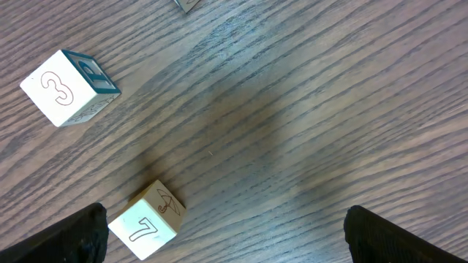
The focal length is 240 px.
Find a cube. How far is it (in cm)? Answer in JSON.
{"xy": [70, 88], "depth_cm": 12.3}
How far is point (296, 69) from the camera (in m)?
0.150
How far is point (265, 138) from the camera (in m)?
0.158
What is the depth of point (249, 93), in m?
0.153
